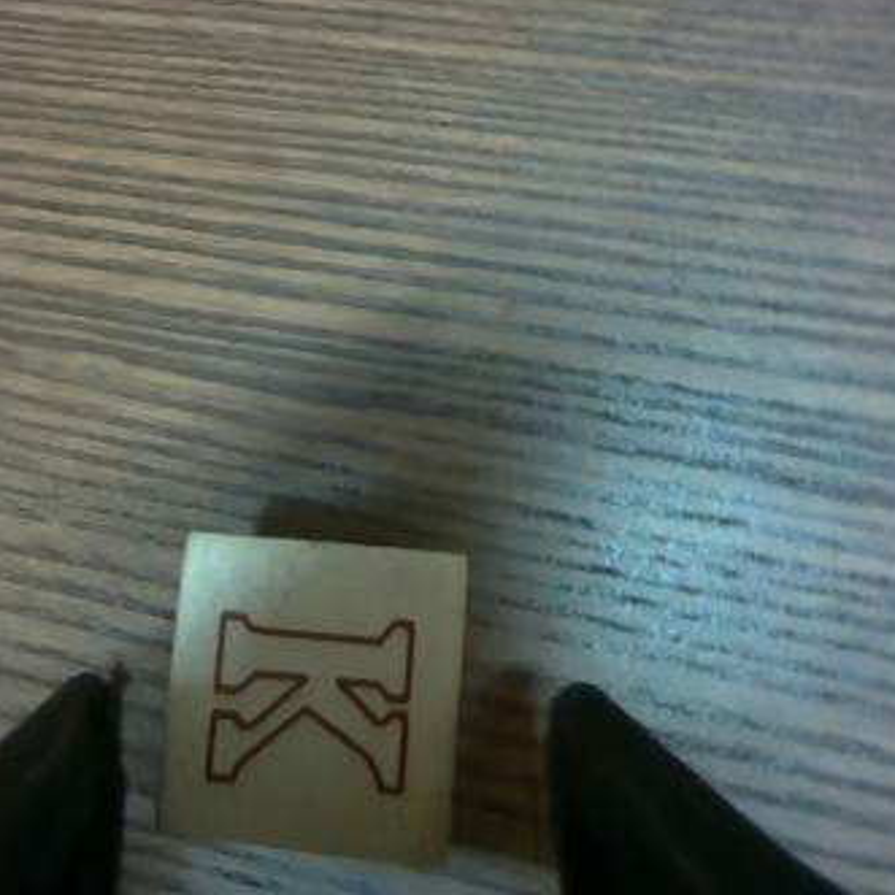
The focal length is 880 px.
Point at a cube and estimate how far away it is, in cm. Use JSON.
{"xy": [315, 696], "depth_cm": 9.5}
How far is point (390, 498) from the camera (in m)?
0.121
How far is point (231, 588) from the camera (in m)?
0.096
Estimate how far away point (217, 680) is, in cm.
9.6
